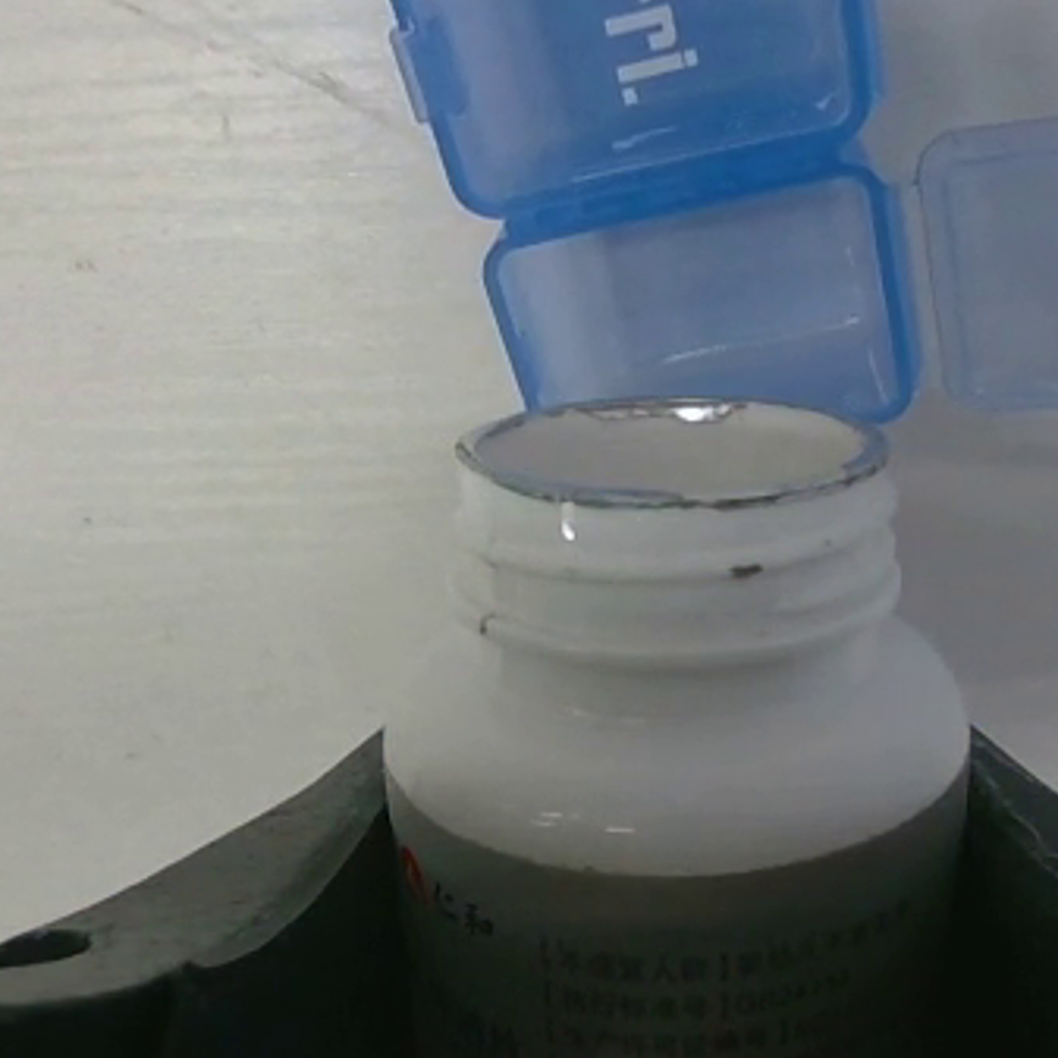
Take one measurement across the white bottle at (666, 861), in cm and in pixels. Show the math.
Physical size ≈ 4.5 cm
Opposite edges: (400, 861), (955, 861)
Size in the image = 955 − 400 = 555 px
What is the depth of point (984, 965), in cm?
10.1
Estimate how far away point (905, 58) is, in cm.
12.5
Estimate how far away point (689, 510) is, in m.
0.084
